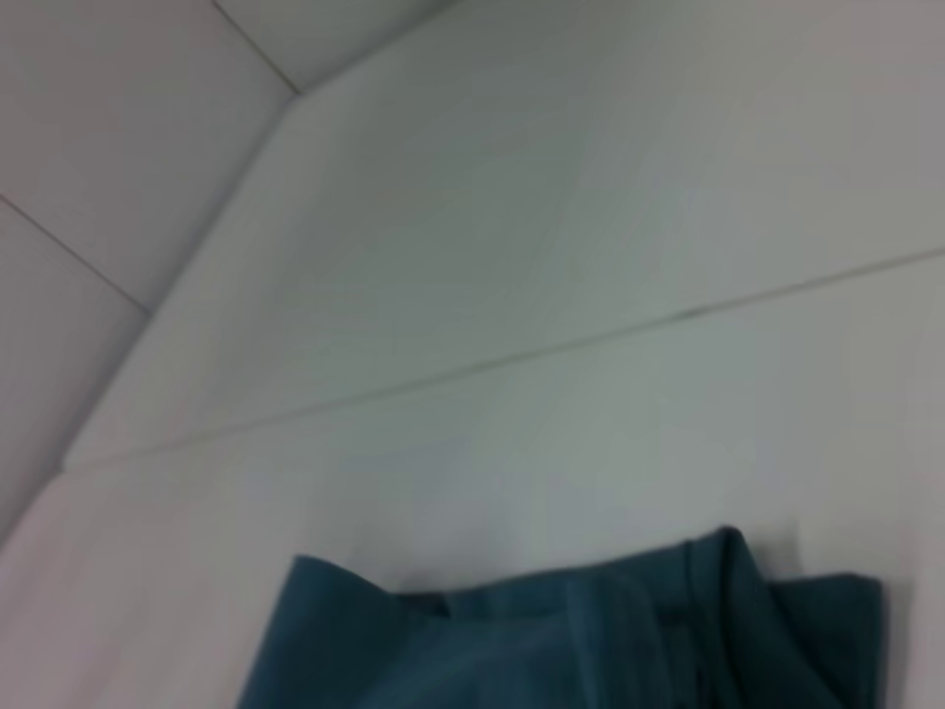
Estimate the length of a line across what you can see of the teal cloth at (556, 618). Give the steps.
True size ≈ 23.7 cm
Endpoints: (272, 618), (880, 618)
Size in the image = 880 - 272 = 608 px
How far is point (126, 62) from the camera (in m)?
1.035
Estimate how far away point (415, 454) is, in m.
0.508
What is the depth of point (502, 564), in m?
0.408
